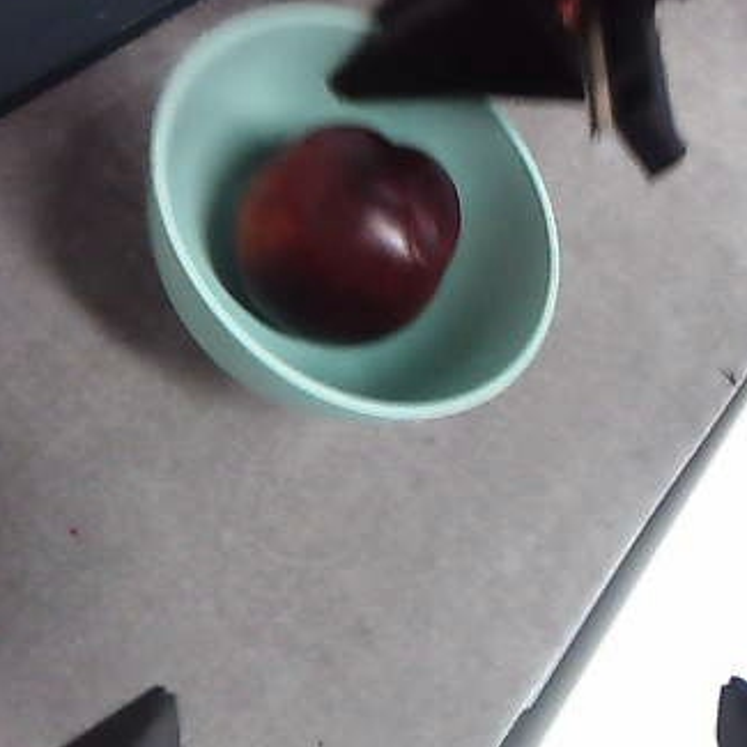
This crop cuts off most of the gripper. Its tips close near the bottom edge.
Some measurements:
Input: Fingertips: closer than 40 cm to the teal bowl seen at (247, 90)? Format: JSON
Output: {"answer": true}
